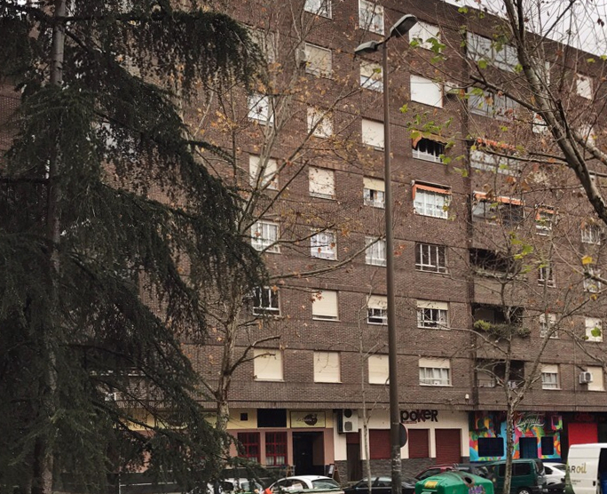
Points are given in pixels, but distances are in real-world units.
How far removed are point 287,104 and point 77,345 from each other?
11.6m

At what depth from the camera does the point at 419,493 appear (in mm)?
14393

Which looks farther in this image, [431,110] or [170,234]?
[431,110]

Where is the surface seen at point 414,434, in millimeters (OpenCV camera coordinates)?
(4863, 8181, 44573)

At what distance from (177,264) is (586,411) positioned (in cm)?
4239

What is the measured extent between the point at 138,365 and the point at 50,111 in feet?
9.80

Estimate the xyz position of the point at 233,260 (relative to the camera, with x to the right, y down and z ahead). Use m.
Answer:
(-0.78, 0.15, 11.42)

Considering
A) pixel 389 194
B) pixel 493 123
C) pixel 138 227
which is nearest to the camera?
pixel 138 227

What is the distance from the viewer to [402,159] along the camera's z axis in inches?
1664

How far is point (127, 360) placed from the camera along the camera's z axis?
445 inches

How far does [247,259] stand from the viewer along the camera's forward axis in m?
11.6

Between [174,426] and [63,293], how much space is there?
194 centimetres

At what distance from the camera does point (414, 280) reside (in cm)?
4235

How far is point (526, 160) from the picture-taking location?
13016 millimetres

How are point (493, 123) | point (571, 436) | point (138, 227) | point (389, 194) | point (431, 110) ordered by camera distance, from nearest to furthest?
1. point (138, 227)
2. point (389, 194)
3. point (493, 123)
4. point (431, 110)
5. point (571, 436)

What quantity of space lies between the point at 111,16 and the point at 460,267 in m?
34.3

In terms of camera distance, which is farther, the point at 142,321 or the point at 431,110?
the point at 431,110

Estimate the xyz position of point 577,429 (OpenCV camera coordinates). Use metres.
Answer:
(13.84, 9.22, 51.38)

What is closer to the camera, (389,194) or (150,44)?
(150,44)

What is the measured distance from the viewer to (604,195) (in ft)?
79.4

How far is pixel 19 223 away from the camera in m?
11.2

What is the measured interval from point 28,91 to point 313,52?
2720 centimetres

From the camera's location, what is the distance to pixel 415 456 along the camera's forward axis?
4425 centimetres
